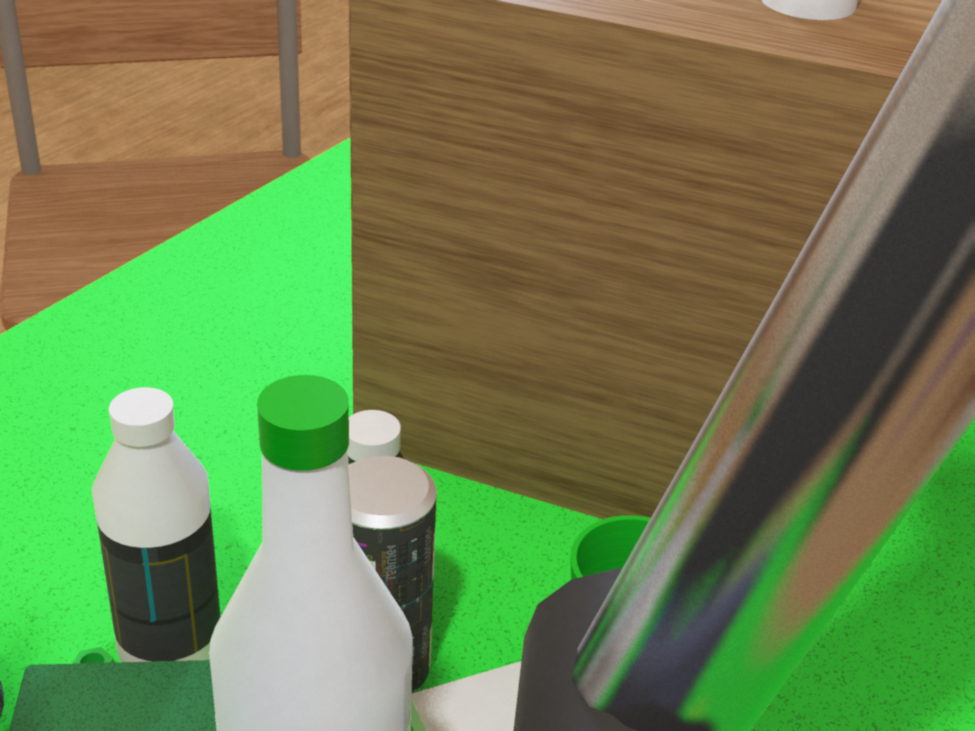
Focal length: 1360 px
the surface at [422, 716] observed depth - 69.8cm
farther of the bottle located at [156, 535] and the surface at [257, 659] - the bottle located at [156, 535]
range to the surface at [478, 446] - 86.4cm
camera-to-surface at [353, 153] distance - 78.0cm
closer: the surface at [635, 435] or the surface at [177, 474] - the surface at [177, 474]
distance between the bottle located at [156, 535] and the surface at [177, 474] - 3.2cm
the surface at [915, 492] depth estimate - 40.2cm
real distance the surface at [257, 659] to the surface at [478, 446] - 39.2cm
